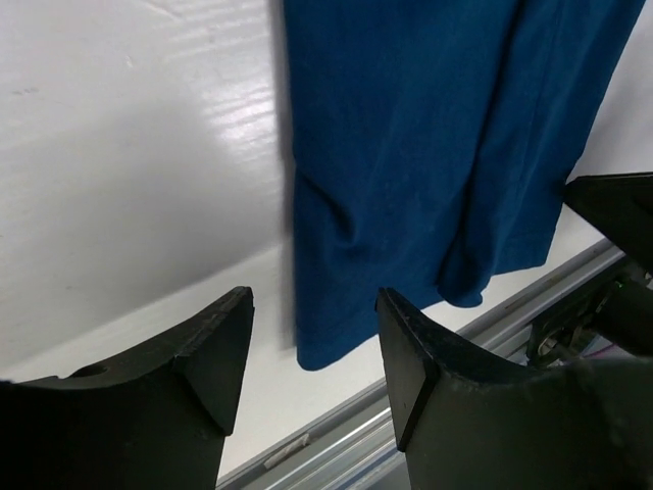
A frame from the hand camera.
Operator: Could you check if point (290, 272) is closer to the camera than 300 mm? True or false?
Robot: true
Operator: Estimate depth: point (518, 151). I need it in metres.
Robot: Estimated at 0.205 m.
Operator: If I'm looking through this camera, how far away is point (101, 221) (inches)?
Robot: The depth is 5.0 in.
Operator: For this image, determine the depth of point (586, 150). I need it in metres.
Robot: Roughly 0.259 m from the viewpoint.
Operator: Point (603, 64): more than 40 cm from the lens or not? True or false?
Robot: false
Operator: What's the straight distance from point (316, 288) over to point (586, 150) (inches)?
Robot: It comes to 8.2 in.
